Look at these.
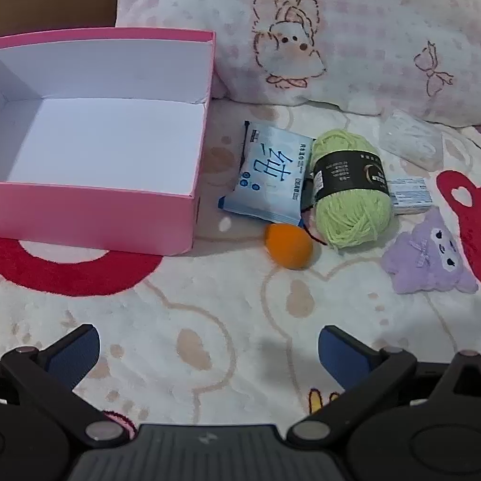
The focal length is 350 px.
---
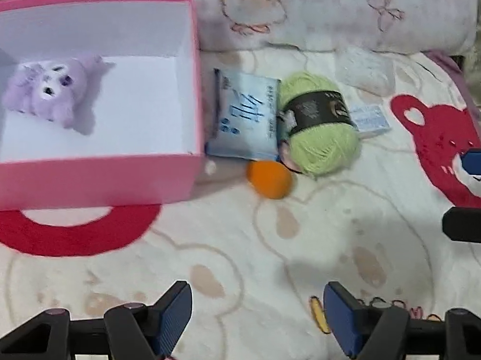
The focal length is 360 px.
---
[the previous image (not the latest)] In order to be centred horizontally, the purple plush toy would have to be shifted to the left.
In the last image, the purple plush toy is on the left.
